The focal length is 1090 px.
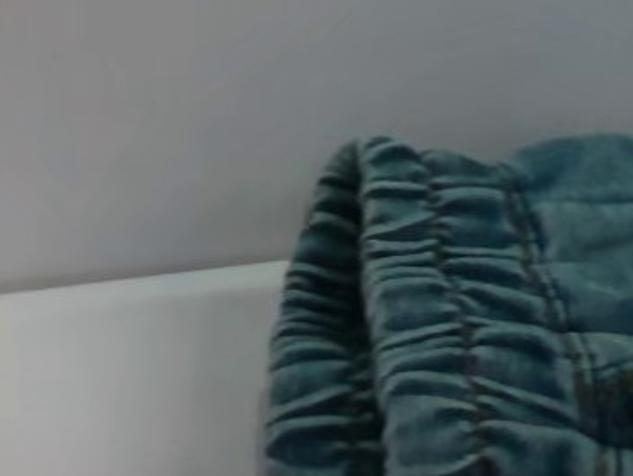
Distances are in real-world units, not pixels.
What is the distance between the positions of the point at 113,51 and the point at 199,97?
25mm

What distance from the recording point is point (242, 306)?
28.8 centimetres

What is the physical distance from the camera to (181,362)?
0.893 feet

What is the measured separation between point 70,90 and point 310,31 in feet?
0.20

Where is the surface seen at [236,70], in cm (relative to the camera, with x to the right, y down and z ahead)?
(-1.9, -4.1, 26.5)

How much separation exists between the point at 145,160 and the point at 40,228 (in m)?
0.04

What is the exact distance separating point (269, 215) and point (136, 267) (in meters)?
0.04

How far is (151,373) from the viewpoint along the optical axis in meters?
0.27

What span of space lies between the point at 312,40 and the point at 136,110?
0.05 meters

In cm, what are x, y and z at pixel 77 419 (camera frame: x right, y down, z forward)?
(-5.7, 4.3, 26.0)

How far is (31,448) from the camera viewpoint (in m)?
0.26

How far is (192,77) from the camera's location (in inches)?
10.41

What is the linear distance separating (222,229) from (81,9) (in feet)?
0.25

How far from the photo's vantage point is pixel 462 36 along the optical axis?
0.878 ft

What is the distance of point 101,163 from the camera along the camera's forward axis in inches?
10.96

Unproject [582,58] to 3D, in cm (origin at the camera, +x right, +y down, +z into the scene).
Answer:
(6.7, -4.6, 27.8)

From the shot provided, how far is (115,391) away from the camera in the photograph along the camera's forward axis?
265mm

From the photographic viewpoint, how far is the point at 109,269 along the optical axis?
302 millimetres
